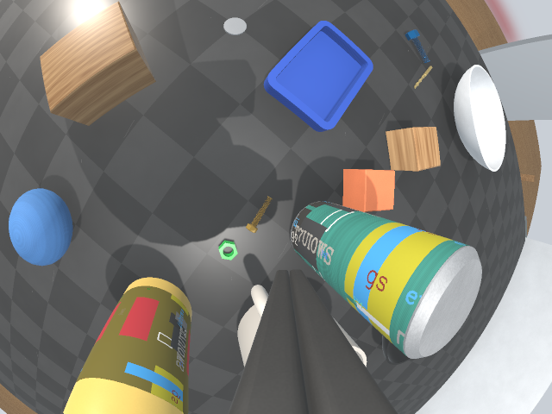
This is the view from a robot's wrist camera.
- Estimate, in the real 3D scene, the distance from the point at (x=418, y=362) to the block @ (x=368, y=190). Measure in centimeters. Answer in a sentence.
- My estimate is 41.4 cm.
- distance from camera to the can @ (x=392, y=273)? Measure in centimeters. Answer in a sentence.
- The depth is 7.7 cm.
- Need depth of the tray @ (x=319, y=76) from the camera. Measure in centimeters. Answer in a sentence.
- The tray @ (x=319, y=76) sits about 16.6 cm away.
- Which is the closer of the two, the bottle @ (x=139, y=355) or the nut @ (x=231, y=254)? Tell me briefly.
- The bottle, by the look of it.
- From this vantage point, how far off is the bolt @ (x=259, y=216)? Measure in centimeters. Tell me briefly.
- Around 16.9 cm.
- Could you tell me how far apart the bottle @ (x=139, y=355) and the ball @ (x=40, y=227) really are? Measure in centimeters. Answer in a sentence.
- My estimate is 10.2 cm.
